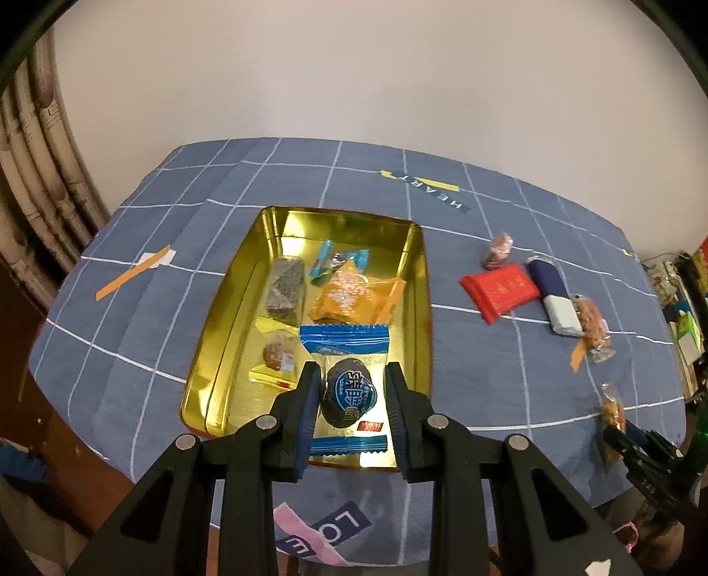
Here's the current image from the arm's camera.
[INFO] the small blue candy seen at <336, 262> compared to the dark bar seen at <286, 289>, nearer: the dark bar
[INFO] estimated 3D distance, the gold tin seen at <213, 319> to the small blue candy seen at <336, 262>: 13.0 centimeters
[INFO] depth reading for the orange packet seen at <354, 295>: 23.7 centimeters
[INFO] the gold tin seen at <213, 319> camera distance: 20.3 centimeters
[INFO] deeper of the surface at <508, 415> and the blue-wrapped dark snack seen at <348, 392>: the surface at <508, 415>
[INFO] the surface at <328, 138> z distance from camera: 47.7 centimeters
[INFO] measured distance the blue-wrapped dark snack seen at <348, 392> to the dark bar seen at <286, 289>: 14.4 centimeters
